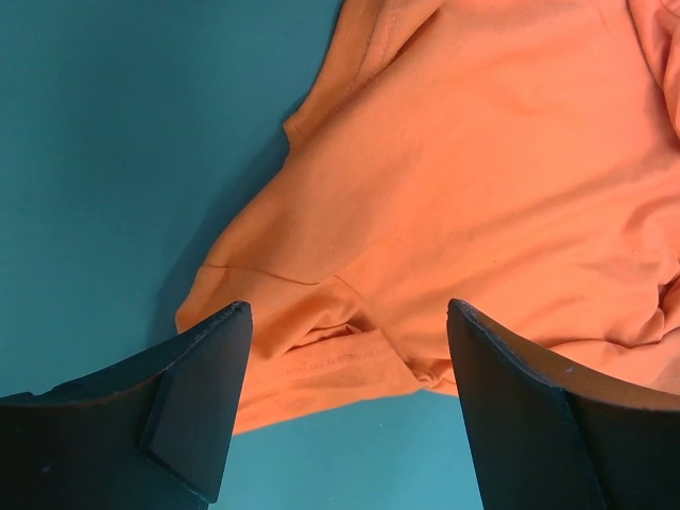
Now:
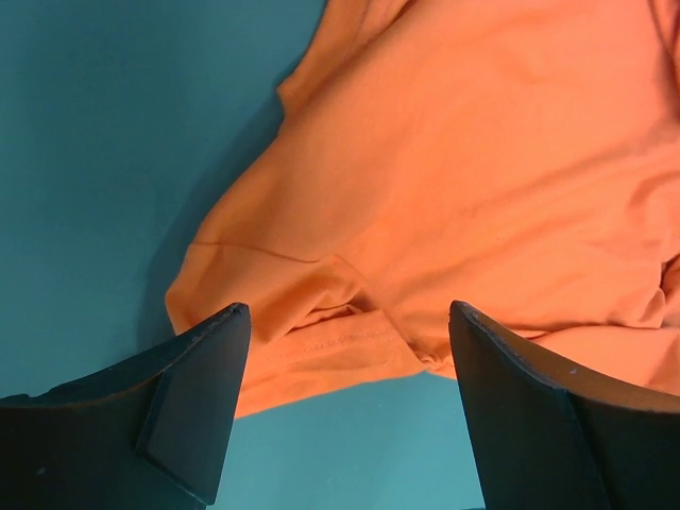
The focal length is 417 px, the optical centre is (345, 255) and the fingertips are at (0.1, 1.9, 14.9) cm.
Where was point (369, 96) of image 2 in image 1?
[368, 129]
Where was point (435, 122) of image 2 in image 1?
[432, 152]
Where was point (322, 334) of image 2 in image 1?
[322, 352]
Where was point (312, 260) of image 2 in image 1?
[313, 283]
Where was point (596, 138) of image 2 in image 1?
[589, 166]
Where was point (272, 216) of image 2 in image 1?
[277, 240]
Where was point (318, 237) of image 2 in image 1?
[319, 261]
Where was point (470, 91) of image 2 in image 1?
[465, 123]
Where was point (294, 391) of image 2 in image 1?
[295, 408]
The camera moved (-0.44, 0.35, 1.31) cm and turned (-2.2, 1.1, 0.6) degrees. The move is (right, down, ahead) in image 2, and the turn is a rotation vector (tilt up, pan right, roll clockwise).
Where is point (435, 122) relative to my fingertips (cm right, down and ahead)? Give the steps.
Match in image 1: (432, 152)
Lens distortion: small
Corrected for the turn = (432, 152) rotated by (2.2, -1.1, -0.6) degrees = (423, 134)
Parallax in x = 423 - 435 = -12 px
Pixels from centre = 423 - 345 = 78 px
Depth = (focal length * move right - pixels from centre * move ahead) / parallax = (417 * (-0.44) - 78 * 1.31) / (-12) = (-183.48 - 102.18) / (-12) = -285.66 / (-12) = 23.8 cm
Right of the camera = (x - centre x) * depth / focal length = (435 - 345) * 23.8 / 417 = 5.1 cm
Down from the camera = (y - centre y) * depth / focal length = (122 - 255) * 23.8 / 417 = -7.6 cm
Offset = (right, down, depth) - fingertips = (5.1, -7.6, 23.8) - (0.1, 1.9, 14.9) = (5.0, -9.5, 8.9) cm
Would closing now pinch that exact spot? no
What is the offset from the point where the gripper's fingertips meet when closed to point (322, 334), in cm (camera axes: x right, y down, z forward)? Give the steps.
Match in image 1: (322, 352)
Lens distortion: small
Corrected for the turn = (322, 352) rotated by (2.2, -1.1, -0.6) degrees = (315, 336)
Parallax in x = 315 - 322 = -7 px, too small to triangulate
Depth by eye ~ 22.1 cm
Right of the camera = (x - centre x) * depth / focal length = (322 - 345) * 22.1 / 417 = -1.2 cm
Down from the camera = (y - centre y) * depth / focal length = (334 - 255) * 22.1 / 417 = 4.2 cm
Offset = (right, down, depth) - fingertips = (-1.2, 4.2, 22.1) - (0.1, 1.9, 14.9) = (-1.3, 2.3, 7.2) cm
Would closing now pinch that exact spot? no
